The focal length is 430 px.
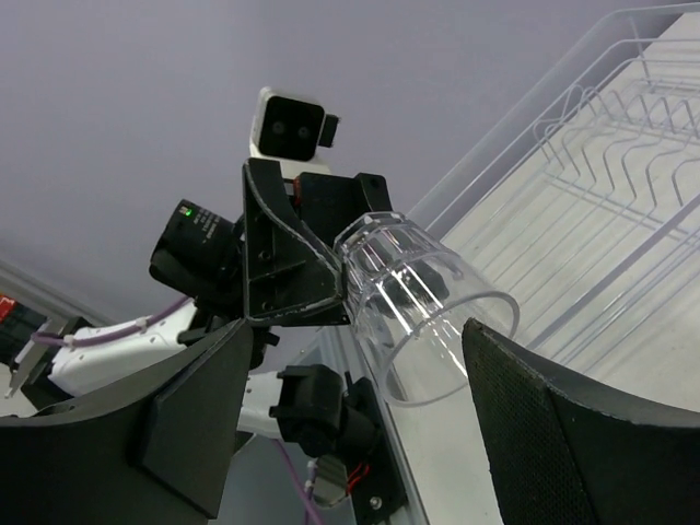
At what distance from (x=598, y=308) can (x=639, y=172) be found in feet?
0.635

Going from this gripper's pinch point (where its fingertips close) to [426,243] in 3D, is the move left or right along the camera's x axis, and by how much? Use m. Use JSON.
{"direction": "right", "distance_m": 0.030}

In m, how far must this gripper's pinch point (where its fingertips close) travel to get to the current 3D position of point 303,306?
0.062

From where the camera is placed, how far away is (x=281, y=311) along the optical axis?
0.710ft

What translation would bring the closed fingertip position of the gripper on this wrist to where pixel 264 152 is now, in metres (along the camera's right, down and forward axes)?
(-0.063, -0.097, 0.142)

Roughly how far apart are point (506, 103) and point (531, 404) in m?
0.676

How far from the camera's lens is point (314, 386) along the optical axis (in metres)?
0.490

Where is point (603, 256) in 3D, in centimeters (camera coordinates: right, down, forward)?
(27.6, -1.4, 48.2)

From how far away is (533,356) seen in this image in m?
0.109

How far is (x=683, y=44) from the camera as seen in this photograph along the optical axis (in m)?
0.594

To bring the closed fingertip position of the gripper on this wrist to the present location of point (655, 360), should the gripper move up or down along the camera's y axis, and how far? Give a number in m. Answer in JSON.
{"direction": "down", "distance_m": 0.064}

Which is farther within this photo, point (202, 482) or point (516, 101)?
point (516, 101)

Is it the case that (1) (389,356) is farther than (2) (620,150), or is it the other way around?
(2) (620,150)

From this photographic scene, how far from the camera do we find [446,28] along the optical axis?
60.4cm

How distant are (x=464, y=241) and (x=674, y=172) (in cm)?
28.6

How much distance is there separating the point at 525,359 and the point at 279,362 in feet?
2.503

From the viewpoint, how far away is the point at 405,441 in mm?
526

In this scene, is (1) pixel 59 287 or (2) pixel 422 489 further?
(1) pixel 59 287

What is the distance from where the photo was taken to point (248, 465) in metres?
0.727

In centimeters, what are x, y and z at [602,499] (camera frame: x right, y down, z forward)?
(3.8, 3.6, 6.6)

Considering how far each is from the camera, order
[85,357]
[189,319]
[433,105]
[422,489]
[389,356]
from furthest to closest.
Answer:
[433,105]
[422,489]
[85,357]
[189,319]
[389,356]

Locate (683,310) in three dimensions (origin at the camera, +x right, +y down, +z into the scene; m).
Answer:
(0.297, 0.037, 0.389)

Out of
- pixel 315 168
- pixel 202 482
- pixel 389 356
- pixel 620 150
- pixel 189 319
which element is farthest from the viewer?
pixel 620 150

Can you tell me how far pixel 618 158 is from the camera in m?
0.552

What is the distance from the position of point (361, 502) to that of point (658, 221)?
1.505ft

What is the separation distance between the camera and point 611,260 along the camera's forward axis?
1.547ft

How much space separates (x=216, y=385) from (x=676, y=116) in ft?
2.082
